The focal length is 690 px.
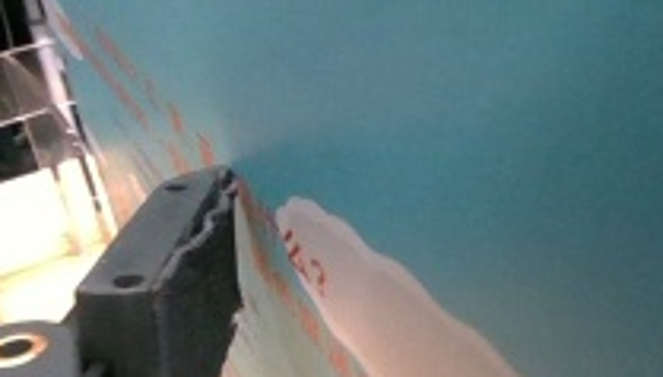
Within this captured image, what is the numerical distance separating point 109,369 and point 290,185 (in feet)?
0.104

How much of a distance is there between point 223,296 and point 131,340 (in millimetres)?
21

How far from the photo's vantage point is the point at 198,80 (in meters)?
0.107

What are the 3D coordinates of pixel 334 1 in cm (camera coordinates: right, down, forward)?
(0.0, -1.8, 6.7)

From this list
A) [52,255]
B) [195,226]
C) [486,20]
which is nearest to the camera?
[486,20]

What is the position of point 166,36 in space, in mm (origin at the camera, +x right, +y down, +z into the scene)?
(-27, -25, 114)

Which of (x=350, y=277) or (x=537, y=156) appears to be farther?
(x=350, y=277)

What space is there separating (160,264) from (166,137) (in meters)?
0.066

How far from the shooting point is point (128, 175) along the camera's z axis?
20.1cm

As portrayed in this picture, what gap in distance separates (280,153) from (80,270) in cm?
36.2

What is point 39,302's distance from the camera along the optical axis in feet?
1.304

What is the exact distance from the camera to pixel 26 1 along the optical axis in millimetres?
1718

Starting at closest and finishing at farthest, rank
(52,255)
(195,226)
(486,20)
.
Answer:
1. (486,20)
2. (195,226)
3. (52,255)

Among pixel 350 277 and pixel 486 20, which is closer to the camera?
pixel 486 20

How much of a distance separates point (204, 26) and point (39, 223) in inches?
16.21

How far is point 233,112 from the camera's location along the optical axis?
100 mm

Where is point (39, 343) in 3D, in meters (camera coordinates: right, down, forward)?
(-0.031, 0.017, 0.074)

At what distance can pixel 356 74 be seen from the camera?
2.97 inches

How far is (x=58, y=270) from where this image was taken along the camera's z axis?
0.421 metres

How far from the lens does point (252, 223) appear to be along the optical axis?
114 millimetres

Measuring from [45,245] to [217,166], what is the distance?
37.5 centimetres

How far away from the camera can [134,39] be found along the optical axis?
13.8 centimetres
